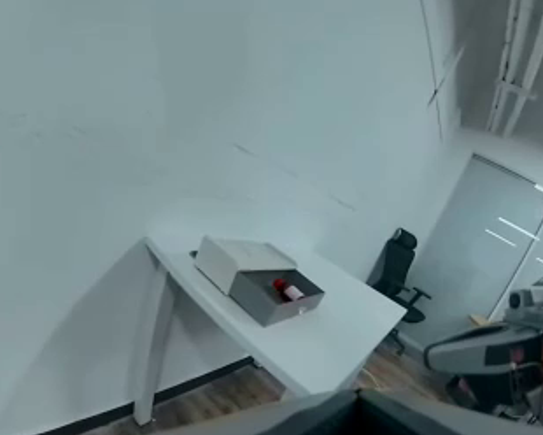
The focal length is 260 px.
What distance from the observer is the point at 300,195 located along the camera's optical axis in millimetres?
1092

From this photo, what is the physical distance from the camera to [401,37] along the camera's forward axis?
102.4 cm

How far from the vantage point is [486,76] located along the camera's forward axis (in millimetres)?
2044

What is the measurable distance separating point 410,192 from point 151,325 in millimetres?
2224

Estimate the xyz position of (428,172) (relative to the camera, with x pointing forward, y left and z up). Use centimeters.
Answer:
(229.1, -149.0, 49.1)

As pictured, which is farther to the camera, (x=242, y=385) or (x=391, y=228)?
(x=391, y=228)

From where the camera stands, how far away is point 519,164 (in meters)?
2.109

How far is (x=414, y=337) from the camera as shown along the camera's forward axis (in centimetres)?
253.1

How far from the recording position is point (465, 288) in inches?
90.29

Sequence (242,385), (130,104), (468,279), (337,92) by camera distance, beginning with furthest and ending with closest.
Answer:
(468,279)
(242,385)
(337,92)
(130,104)

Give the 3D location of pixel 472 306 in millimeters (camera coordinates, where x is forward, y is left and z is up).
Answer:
(2206, -2147, -932)

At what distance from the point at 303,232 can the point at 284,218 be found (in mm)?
186

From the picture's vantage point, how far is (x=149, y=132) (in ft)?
1.941

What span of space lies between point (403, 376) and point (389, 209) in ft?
4.851

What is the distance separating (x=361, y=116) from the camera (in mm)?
1127

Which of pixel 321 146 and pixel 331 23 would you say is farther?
pixel 321 146

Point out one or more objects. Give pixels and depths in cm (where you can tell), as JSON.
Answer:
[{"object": "bottle", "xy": [289, 288], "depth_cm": 64.3}, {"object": "box", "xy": [256, 278]}]

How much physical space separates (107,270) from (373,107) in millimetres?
1194
